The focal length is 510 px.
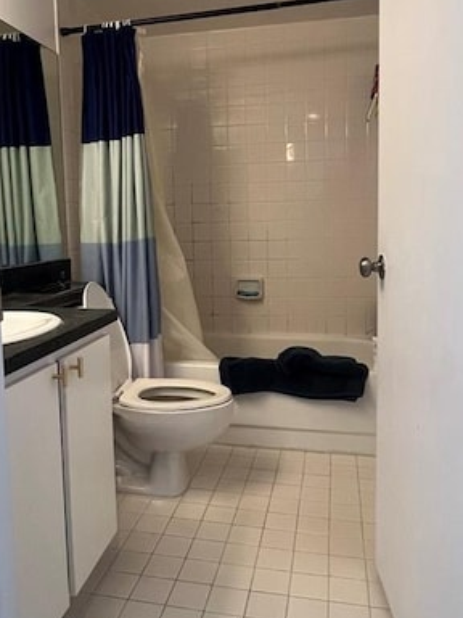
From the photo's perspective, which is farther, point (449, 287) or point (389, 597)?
point (389, 597)

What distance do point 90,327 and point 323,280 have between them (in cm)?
207

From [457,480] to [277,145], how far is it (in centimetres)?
255

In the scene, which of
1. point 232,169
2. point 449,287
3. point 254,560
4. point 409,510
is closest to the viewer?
point 449,287

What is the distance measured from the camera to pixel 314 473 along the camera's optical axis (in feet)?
7.49

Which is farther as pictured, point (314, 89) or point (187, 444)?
point (314, 89)

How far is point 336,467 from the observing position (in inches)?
92.4

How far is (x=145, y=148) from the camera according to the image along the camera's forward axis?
2.28 meters

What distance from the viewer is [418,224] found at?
1.04 metres

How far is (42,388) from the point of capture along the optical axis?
1.11 meters

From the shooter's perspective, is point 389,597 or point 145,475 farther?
point 145,475

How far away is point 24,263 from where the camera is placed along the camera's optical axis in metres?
2.01

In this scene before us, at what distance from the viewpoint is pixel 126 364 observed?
7.09 ft

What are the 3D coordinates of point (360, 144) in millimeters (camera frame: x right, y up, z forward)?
(747, 986, 3004)

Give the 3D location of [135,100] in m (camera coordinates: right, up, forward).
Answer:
(-0.44, 0.96, 2.25)

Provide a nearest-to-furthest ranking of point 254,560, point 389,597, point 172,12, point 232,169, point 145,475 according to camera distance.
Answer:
point 389,597, point 254,560, point 145,475, point 172,12, point 232,169

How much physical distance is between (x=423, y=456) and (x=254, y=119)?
2.50m

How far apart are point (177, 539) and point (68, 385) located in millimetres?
848

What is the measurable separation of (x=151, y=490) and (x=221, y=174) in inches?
75.1

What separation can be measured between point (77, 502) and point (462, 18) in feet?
4.26

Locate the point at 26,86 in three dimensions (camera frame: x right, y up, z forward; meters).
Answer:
(-0.84, 0.91, 1.99)

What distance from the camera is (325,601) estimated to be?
4.97 ft

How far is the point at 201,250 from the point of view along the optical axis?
3.26 meters
